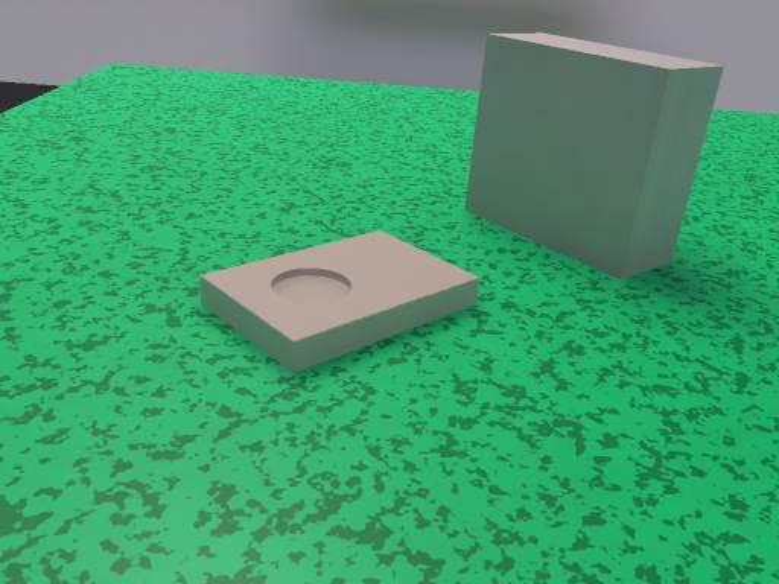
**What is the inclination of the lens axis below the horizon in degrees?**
26

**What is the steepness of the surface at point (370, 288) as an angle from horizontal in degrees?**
0

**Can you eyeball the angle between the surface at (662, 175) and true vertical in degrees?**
0

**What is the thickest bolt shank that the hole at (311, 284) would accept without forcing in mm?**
40

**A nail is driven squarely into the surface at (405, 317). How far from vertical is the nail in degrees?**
90

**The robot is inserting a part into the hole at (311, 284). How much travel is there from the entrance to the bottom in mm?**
4

